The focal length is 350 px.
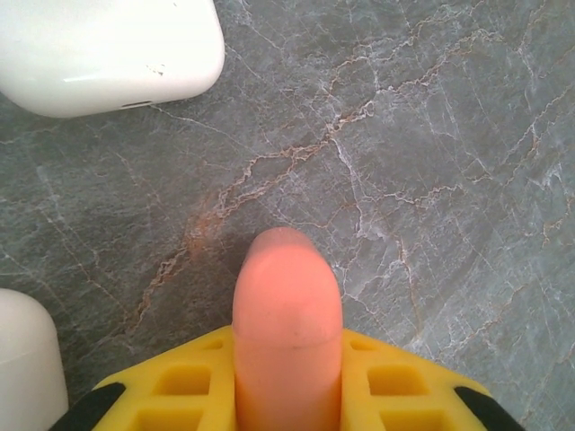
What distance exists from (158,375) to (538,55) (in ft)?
0.846

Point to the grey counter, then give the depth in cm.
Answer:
[431, 162], 16.0 cm

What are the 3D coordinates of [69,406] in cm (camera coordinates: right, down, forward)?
(-5.6, 5.0, 9.2)

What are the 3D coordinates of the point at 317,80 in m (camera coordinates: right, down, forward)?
(0.013, -0.052, 0.135)

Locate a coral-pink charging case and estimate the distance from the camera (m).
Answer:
(286, 314), 0.061 m

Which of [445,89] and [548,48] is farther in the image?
[548,48]

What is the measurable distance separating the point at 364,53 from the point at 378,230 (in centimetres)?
7.4

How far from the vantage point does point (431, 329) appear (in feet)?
0.502

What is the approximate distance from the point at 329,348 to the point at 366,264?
0.081m

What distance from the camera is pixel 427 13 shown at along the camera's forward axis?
6.54 inches

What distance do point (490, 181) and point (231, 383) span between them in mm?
170

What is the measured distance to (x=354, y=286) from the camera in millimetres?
136

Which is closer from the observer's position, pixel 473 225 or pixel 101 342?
pixel 101 342

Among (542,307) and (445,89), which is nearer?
(445,89)

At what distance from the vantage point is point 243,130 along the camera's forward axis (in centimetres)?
12.0

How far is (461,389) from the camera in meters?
0.061

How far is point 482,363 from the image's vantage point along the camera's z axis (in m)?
0.166

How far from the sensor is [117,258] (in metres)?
0.100

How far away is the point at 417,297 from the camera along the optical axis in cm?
15.1
